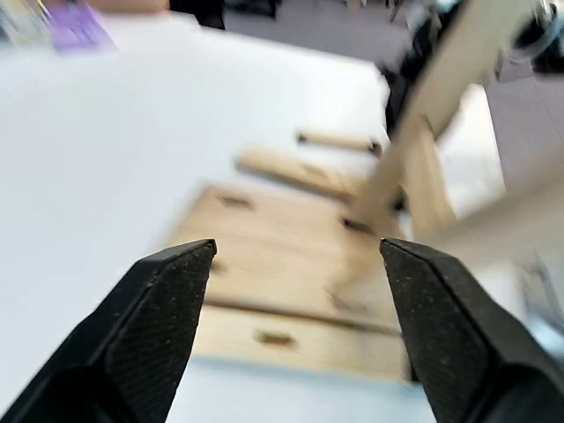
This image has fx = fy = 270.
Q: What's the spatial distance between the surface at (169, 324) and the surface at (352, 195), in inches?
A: 11.9 inches.
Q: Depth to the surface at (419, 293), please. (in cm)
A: 7.1 centimetres.
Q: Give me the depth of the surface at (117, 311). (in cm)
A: 5.6 centimetres.
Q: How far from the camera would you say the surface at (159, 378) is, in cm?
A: 6.4 centimetres.
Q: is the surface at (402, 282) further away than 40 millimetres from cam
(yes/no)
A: Yes.
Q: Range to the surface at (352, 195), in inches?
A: 13.4 inches.
